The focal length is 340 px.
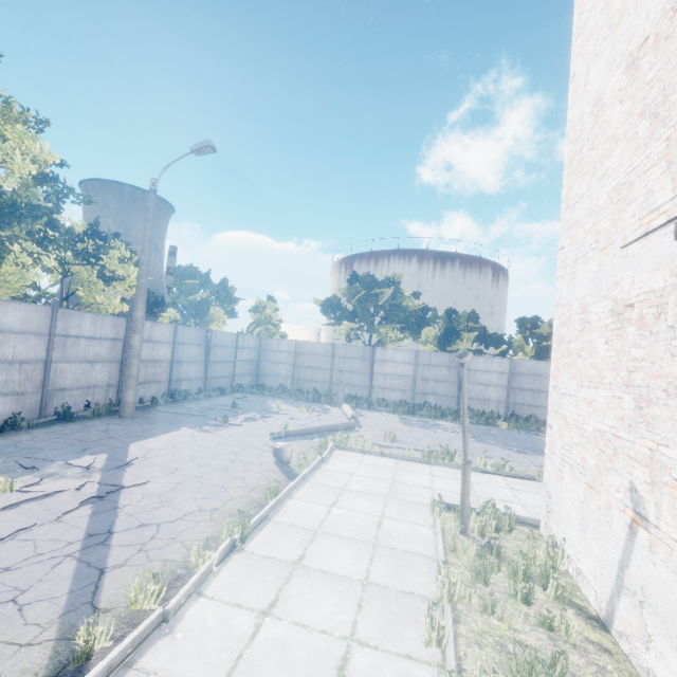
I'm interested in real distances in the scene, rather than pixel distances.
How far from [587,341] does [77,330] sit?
14798mm

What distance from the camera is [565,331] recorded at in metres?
6.20

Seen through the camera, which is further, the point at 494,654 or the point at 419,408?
the point at 419,408

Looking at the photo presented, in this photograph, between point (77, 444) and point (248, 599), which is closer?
point (248, 599)

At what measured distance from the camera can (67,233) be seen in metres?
16.6

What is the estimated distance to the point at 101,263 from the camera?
18562 mm

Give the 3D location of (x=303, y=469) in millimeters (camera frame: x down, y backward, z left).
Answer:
(3347, -8672, 908)

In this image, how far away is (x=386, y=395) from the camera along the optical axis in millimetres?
23234

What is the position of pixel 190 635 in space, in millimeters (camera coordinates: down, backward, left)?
(3124, -3564, 1554)

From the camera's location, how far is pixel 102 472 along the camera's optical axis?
24.2 ft

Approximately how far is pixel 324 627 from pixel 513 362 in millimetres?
21012

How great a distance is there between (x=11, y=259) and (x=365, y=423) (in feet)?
46.8

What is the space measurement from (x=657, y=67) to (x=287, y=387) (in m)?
22.0

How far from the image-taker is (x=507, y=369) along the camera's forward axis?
2136 centimetres

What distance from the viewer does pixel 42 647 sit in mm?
3273

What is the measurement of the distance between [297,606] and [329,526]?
78.3 inches

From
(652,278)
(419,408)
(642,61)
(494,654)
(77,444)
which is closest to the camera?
(494,654)

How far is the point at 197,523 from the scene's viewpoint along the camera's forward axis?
18.9 feet

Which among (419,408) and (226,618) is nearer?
(226,618)

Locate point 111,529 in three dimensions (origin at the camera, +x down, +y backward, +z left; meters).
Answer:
(3.01, -5.34, 3.58)

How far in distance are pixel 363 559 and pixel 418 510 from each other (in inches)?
88.7

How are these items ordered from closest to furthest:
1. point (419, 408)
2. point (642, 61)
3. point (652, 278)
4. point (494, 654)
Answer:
1. point (494, 654)
2. point (652, 278)
3. point (642, 61)
4. point (419, 408)

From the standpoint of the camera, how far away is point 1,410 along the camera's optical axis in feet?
32.9
